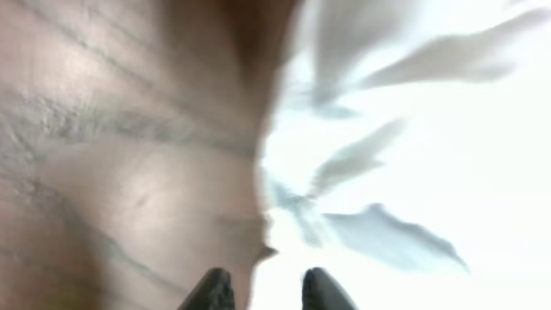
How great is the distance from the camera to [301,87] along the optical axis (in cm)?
12.8

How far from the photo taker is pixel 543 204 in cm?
16.6

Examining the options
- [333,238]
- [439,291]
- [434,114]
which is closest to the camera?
[434,114]

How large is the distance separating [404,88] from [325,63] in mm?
27

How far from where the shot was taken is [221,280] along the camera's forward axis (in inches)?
3.43

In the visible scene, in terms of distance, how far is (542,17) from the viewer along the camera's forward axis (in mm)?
126

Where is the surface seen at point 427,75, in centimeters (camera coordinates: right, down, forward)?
(4.7, -2.5, 13.1)

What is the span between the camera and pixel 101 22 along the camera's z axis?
110mm

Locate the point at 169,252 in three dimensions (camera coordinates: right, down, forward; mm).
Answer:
(-39, 36, 155)

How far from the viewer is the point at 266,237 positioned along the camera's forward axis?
159 millimetres

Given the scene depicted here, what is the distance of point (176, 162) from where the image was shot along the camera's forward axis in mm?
136

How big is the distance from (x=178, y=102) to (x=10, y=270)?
9.0 cm

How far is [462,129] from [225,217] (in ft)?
0.287

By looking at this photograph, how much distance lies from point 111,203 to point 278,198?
0.057m

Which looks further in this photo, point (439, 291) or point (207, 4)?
point (439, 291)

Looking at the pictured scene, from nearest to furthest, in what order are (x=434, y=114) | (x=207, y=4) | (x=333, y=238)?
(x=207, y=4)
(x=434, y=114)
(x=333, y=238)

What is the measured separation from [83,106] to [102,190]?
0.030 meters

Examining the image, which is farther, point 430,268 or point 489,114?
point 430,268

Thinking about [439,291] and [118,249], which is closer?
[118,249]

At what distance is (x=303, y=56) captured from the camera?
0.406ft

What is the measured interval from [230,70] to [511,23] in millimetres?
86

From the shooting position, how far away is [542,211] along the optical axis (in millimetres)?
168

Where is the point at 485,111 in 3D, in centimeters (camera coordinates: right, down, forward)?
(7.0, -1.4, 14.0)
